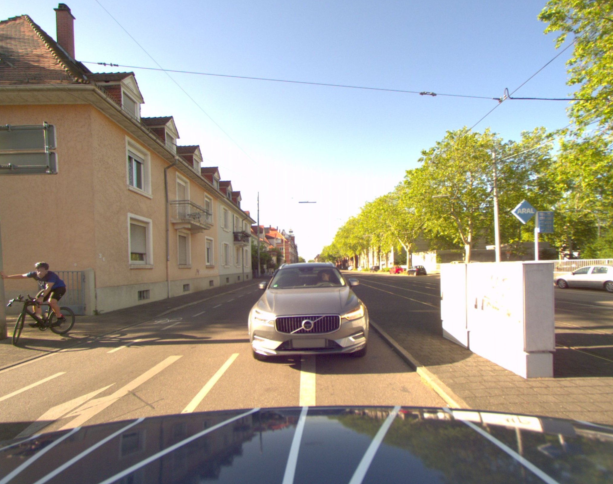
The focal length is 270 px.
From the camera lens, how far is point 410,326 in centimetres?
677

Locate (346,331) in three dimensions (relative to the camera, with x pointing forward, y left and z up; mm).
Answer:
(3803, -567, -1289)

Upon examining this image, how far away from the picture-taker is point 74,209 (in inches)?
367

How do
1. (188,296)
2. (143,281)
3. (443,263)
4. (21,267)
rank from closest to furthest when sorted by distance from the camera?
(21,267)
(143,281)
(188,296)
(443,263)

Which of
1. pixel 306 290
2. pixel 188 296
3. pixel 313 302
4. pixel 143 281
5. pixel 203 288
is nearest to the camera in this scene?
pixel 313 302

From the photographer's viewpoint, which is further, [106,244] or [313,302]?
[106,244]

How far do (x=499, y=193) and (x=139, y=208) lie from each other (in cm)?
3097

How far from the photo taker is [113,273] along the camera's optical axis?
1008 centimetres

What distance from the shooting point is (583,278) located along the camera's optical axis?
15.1 meters

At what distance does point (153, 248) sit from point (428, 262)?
4408 centimetres

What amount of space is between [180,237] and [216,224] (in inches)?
233

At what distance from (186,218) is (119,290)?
731cm

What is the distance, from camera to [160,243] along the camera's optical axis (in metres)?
13.5

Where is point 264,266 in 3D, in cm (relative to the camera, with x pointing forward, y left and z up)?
(4356, 679, -409)

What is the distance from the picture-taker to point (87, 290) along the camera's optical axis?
881cm

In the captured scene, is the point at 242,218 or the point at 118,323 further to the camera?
the point at 242,218

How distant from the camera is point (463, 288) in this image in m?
4.45

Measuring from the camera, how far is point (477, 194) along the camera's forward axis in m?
28.2

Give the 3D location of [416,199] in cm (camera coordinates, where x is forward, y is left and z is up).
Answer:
(2840, -1110, 425)

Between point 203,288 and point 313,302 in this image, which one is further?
point 203,288

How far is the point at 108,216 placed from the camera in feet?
33.2

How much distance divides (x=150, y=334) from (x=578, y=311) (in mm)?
12546

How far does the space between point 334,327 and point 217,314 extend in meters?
7.58
